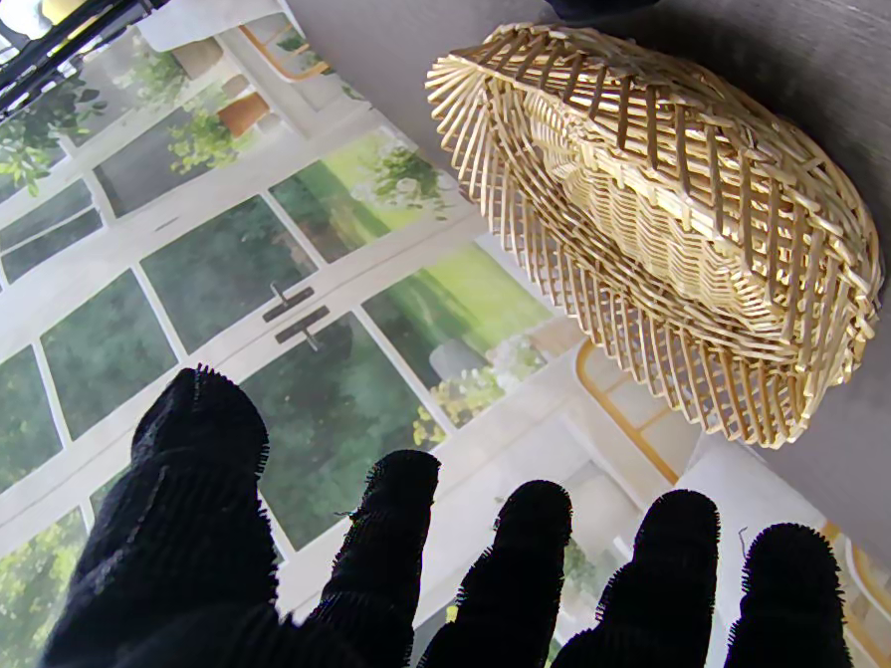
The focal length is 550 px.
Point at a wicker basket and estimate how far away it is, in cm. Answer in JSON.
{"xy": [772, 250], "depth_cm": 20.0}
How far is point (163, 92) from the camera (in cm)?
96.4
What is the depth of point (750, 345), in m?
0.332
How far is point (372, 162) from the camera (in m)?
0.797
